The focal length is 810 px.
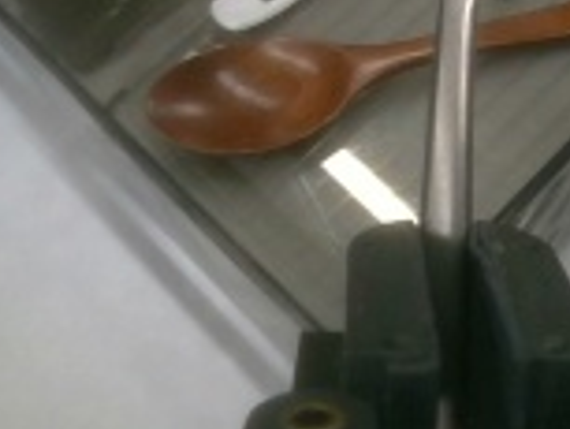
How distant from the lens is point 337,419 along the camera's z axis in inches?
2.56

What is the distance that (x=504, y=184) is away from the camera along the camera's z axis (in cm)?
24.6

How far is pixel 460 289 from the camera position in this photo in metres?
0.09

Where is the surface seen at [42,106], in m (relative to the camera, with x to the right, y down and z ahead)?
(-0.085, -0.038, 0.300)

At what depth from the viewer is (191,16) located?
29.4 centimetres

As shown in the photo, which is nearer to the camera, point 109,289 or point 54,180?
point 109,289

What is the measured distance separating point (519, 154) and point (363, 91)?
0.05 meters

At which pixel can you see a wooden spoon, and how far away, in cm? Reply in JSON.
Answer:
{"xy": [366, 72], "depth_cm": 25.7}

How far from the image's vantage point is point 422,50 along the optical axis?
10.12 inches

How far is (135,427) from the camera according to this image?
24.6 centimetres

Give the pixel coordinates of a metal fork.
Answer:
(452, 65)

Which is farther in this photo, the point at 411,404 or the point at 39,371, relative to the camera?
the point at 39,371

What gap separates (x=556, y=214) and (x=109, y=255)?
14.5cm

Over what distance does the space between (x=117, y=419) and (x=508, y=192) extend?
0.14m

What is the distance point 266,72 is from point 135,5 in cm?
6.2

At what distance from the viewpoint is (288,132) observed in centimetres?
25.4

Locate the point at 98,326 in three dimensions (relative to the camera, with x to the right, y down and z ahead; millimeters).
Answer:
(-58, 35, 262)

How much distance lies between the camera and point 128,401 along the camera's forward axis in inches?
9.83

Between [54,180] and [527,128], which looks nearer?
[527,128]
